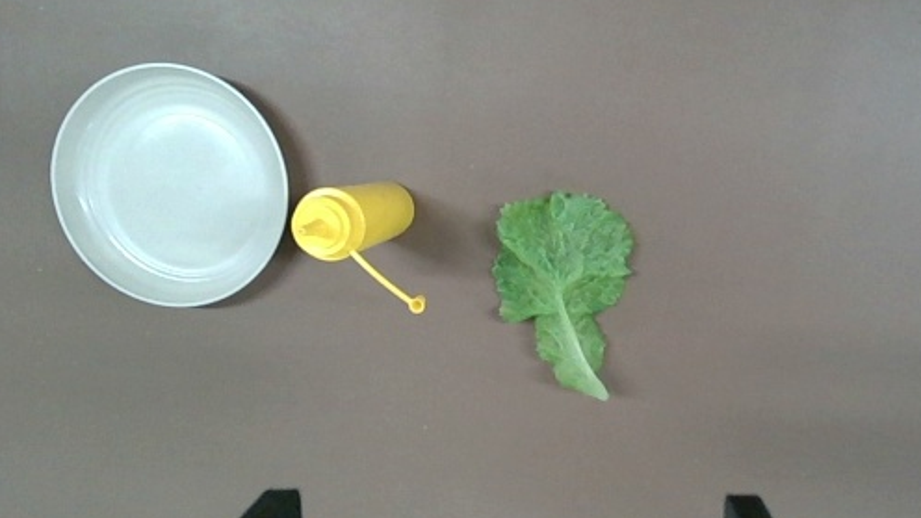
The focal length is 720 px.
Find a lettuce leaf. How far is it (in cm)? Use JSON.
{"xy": [559, 268], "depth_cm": 58.8}
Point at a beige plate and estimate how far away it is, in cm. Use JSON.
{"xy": [166, 182], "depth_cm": 60.3}
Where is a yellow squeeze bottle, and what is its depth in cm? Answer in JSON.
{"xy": [355, 220], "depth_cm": 47.8}
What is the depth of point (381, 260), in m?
0.61
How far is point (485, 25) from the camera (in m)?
0.58
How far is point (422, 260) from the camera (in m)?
0.61
